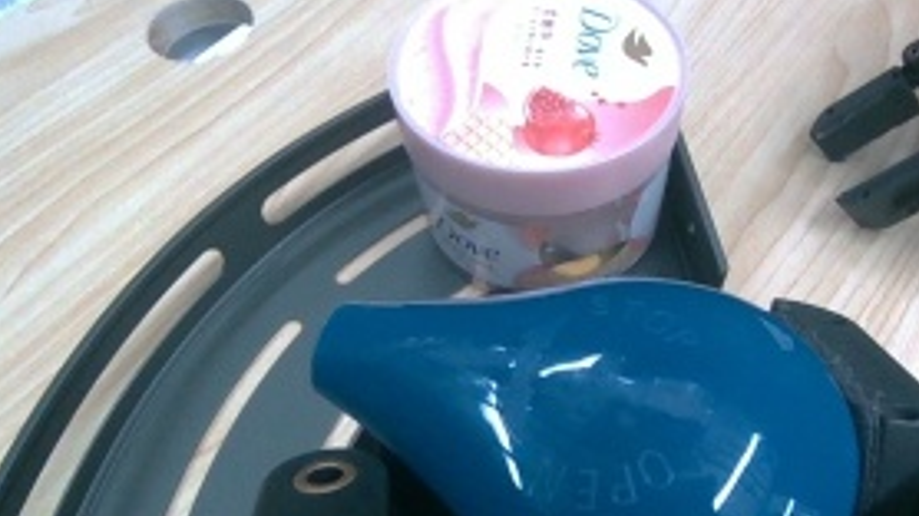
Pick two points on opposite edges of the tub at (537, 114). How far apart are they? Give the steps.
Actual size: about 8.4 cm
Edges: (404, 129), (679, 129)
Size in the image = 679 - 404 = 275 px
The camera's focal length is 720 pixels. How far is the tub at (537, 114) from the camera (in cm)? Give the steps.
Depth = focal length * actual size / size in the image = 720 * 8.4 / 275 = 22.0 cm
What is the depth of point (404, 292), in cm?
26.9
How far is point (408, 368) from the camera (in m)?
0.08
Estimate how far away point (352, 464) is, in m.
0.08
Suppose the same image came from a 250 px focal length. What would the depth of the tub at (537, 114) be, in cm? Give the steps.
Depth = focal length * actual size / size in the image = 250 * 8.4 / 275 = 7.6 cm
